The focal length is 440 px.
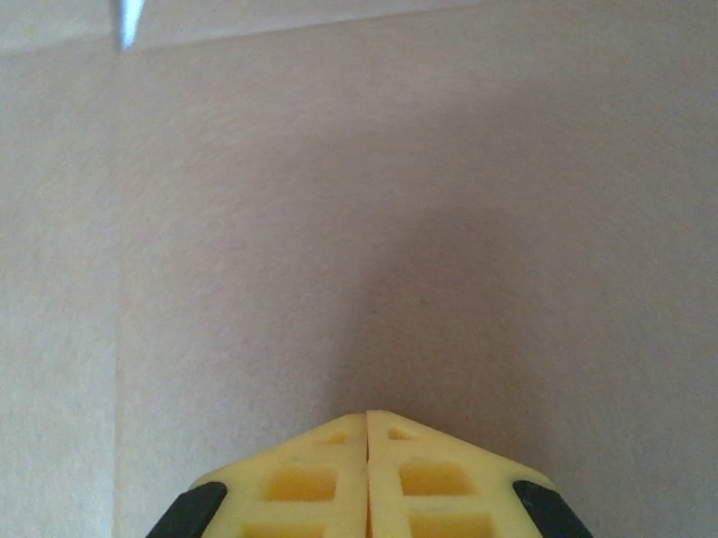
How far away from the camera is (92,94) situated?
11.7cm

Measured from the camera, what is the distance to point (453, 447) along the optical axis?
73mm

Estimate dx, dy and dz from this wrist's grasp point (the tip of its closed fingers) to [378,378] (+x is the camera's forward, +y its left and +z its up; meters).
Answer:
(0.005, -0.002, 0.011)

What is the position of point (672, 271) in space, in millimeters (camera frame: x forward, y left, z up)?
(89, -64, 0)

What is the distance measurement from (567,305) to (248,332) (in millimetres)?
71

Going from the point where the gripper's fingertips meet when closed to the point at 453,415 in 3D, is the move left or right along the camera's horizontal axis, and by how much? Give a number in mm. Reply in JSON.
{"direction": "right", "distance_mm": 18}

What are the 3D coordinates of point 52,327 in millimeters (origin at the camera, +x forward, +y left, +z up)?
(115, 80, -14)

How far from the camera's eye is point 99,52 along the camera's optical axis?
118 mm

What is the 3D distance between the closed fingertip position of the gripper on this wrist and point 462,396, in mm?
22

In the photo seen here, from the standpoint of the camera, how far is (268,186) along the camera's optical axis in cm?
10.6

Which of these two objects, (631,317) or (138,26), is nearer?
(631,317)

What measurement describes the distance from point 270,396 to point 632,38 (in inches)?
4.39

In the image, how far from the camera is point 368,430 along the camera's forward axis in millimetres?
80

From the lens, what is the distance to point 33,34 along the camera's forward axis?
0.12 m

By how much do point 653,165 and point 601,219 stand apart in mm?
15

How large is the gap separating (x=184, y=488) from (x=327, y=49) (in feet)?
0.36

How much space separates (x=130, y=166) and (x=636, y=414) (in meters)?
0.13

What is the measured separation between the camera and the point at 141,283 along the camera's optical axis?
111 millimetres

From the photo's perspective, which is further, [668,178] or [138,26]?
[138,26]

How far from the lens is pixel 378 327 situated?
99 millimetres

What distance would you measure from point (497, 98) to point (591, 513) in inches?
3.52

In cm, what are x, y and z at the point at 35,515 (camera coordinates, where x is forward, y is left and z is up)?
(11.2, 8.2, -6.2)

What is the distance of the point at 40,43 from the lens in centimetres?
12.2

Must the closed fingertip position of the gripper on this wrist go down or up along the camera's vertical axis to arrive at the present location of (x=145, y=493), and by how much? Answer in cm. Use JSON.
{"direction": "down", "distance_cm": 1.9}
